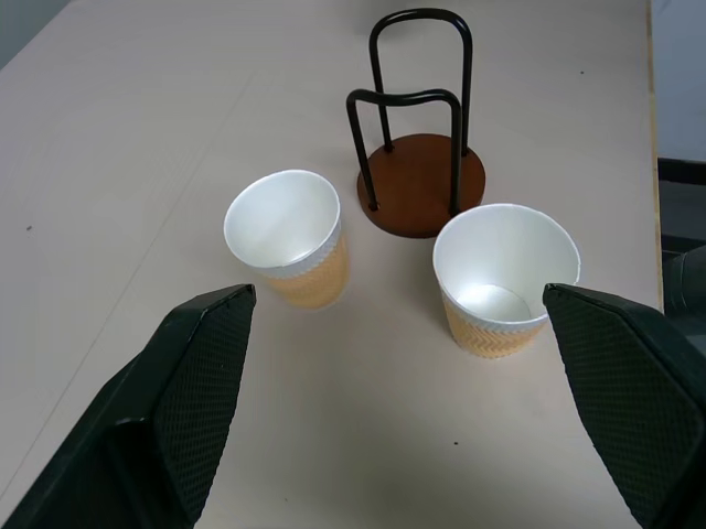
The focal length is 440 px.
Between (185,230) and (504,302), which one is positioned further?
(185,230)

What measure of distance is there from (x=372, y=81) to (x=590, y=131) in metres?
0.209

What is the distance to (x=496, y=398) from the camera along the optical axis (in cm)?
27.8

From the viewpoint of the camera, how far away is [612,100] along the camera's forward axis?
1.232 ft

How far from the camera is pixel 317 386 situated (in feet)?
0.993

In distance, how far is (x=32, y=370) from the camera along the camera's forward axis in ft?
1.168

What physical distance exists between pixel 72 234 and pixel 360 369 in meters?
0.322

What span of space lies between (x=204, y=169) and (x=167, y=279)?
0.122 meters

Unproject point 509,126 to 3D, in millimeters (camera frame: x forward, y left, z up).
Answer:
(380, -137, 123)

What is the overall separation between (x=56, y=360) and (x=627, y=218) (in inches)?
18.34

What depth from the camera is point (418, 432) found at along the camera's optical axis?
27.7 cm

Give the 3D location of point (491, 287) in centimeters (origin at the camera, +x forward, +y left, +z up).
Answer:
(29.3, -9.3, -1.4)

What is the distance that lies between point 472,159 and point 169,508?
1.141 ft

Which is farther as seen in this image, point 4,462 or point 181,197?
point 181,197

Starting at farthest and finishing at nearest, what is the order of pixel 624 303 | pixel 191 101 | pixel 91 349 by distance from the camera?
pixel 191 101
pixel 91 349
pixel 624 303

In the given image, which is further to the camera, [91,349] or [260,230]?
[91,349]

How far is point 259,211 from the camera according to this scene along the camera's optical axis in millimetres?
290

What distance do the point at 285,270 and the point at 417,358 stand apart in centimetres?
11.3

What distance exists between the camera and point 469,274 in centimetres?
28.3

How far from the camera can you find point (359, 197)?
365 millimetres

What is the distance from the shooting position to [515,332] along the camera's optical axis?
0.728 ft

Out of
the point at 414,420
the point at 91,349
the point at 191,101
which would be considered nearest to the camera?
the point at 414,420

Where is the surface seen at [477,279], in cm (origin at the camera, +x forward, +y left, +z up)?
(28.7, -8.2, -0.9)
